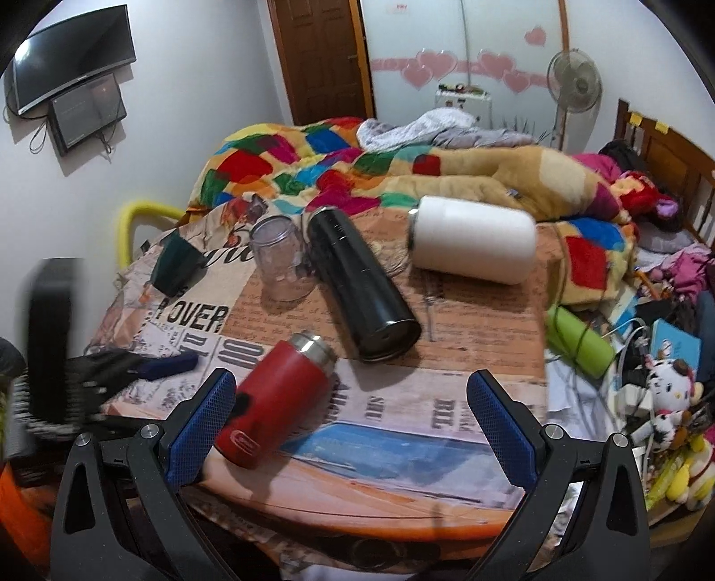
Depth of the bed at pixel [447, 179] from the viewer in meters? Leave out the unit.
0.579
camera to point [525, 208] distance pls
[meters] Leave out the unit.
0.490
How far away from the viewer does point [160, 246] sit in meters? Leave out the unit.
0.686
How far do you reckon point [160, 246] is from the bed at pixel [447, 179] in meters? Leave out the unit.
0.815
